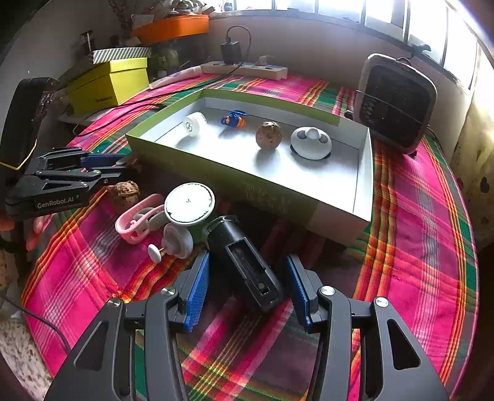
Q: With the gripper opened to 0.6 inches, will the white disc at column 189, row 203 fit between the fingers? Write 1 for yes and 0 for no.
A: 0
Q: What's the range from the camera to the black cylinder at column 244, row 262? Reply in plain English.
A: The black cylinder at column 244, row 262 sits 10.5 centimetres from the camera.
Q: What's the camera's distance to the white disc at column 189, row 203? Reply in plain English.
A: From the lens, the white disc at column 189, row 203 is about 11.8 centimetres away.
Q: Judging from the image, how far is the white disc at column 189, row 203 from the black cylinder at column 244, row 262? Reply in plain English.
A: The distance separating the white disc at column 189, row 203 and the black cylinder at column 244, row 262 is roughly 5.1 centimetres.
